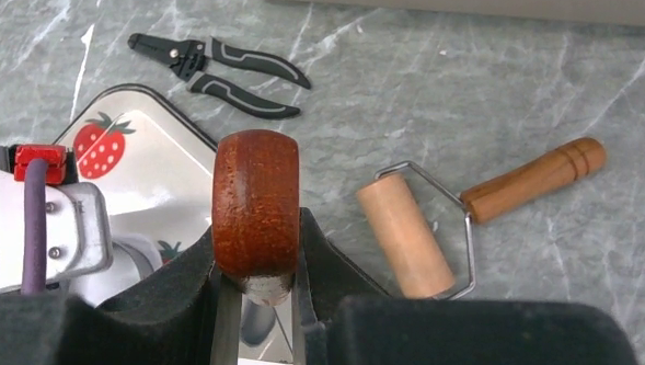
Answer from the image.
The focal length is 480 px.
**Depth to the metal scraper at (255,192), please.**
89 millimetres.

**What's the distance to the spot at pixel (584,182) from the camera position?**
404 millimetres.

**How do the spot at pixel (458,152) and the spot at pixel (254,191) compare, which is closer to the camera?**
The spot at pixel (254,191).

